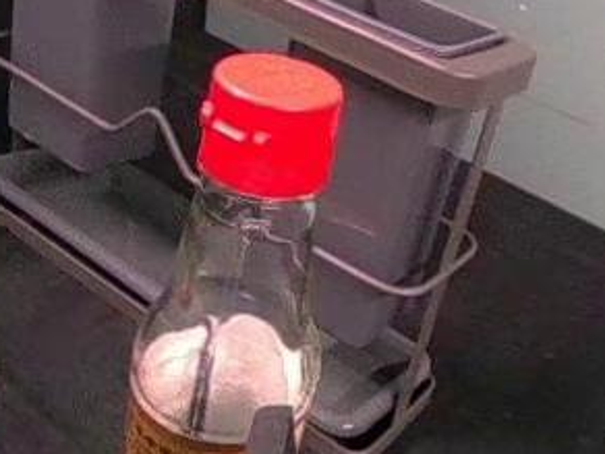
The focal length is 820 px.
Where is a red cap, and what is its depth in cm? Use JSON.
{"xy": [272, 106], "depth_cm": 16.4}
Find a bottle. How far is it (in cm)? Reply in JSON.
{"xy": [226, 343], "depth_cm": 18.4}
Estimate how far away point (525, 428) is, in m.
0.35
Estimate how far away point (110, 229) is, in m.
0.39
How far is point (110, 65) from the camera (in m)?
0.34
